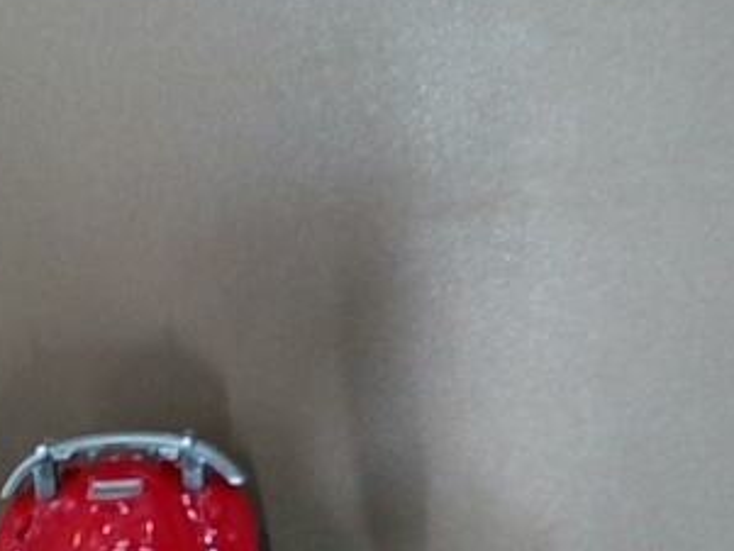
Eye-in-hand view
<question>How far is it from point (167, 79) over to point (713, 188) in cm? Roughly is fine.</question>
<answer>9 cm</answer>
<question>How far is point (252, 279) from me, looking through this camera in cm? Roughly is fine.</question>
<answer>16 cm</answer>
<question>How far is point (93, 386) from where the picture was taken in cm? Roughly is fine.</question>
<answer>16 cm</answer>
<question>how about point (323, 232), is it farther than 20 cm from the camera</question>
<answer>nope</answer>
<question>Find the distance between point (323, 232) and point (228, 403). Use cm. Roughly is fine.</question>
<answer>3 cm</answer>
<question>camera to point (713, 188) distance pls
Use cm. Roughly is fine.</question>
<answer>16 cm</answer>
